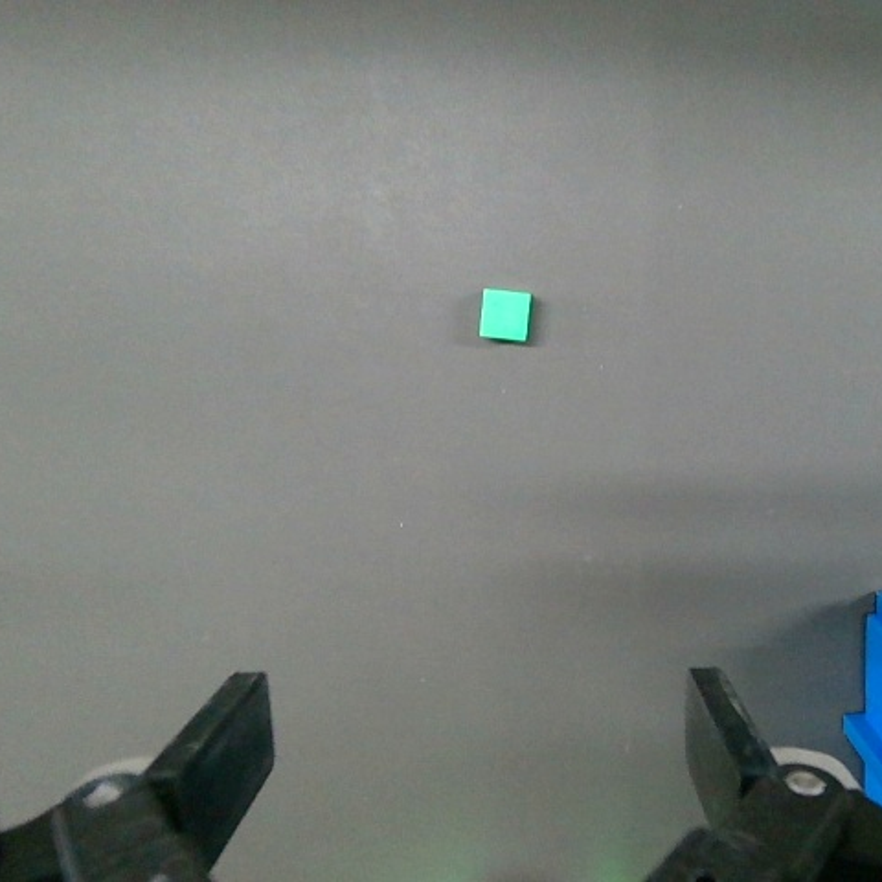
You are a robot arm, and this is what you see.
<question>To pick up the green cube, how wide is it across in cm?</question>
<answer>3.6 centimetres.</answer>
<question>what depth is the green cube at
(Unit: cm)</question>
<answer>53.3 centimetres.</answer>
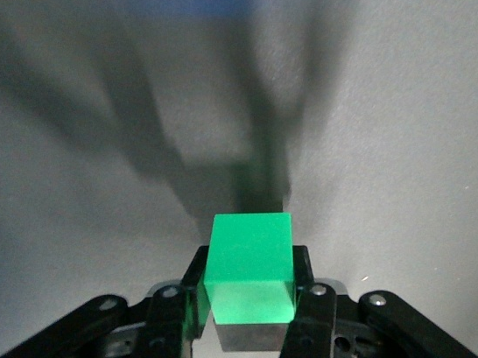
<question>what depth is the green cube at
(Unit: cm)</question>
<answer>12.9 centimetres.</answer>
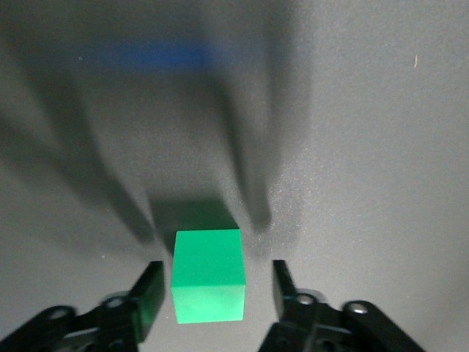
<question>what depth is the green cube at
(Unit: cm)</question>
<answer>13.4 centimetres.</answer>
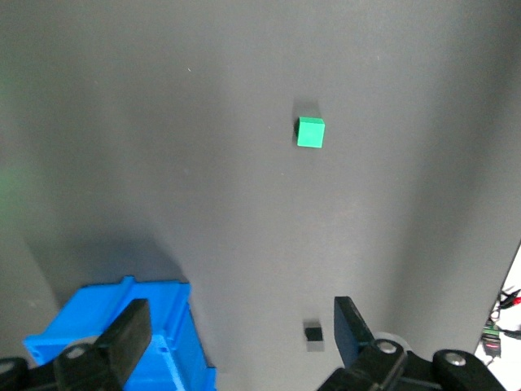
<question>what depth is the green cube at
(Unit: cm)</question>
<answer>45.2 centimetres.</answer>
